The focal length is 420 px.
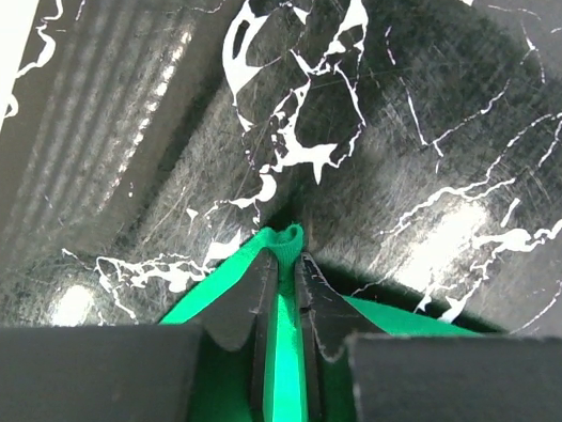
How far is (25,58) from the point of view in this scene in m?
0.128

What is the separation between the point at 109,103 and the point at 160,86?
18 millimetres

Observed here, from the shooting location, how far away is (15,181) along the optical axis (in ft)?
0.482

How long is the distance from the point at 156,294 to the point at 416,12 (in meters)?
0.136

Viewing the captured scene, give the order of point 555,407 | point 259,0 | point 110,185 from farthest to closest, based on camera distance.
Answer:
point 110,185 → point 259,0 → point 555,407

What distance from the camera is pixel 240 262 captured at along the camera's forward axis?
0.156m

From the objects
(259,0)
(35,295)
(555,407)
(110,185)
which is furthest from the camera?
(35,295)

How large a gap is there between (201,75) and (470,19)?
0.081 meters

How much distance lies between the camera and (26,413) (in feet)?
0.099

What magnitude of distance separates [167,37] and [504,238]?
0.134m

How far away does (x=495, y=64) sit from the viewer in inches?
4.83

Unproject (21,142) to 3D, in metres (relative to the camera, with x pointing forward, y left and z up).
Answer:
(0.140, 0.087, 0.023)

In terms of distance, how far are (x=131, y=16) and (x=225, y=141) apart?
4.5 cm

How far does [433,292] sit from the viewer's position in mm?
162

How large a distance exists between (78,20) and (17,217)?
75 mm

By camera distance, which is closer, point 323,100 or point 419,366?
point 419,366

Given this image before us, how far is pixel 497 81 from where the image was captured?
0.410ft

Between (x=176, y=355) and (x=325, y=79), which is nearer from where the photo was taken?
(x=176, y=355)

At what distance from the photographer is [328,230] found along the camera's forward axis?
0.151 metres

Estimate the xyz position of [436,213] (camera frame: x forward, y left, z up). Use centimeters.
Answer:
(14.6, -5.5, -0.1)

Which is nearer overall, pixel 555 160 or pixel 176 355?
pixel 176 355

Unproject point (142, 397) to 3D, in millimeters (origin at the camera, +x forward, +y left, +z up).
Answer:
(36, 12, -16)

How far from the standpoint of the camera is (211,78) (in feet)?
0.421
